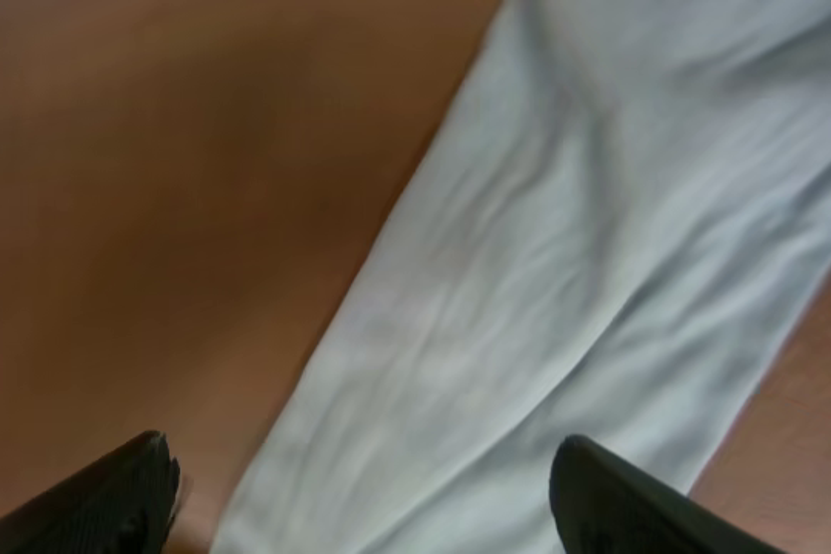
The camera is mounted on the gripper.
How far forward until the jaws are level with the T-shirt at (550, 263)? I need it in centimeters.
approx. 12.7 cm
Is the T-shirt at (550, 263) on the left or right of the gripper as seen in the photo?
right
